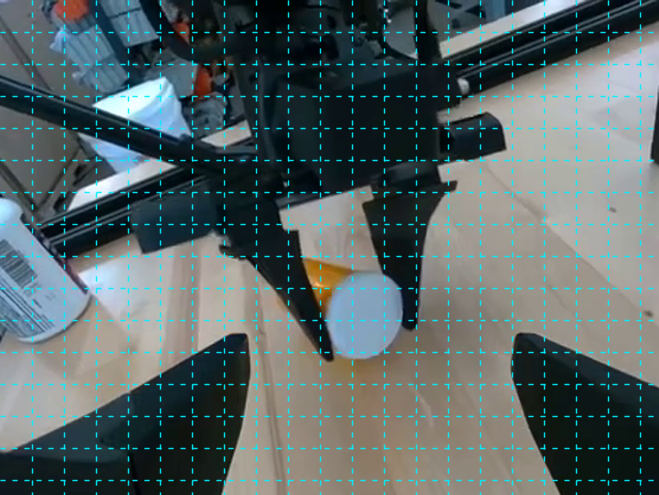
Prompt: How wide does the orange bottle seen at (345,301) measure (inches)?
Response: About 1.6 inches.

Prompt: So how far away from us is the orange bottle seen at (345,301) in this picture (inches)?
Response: About 9.3 inches.

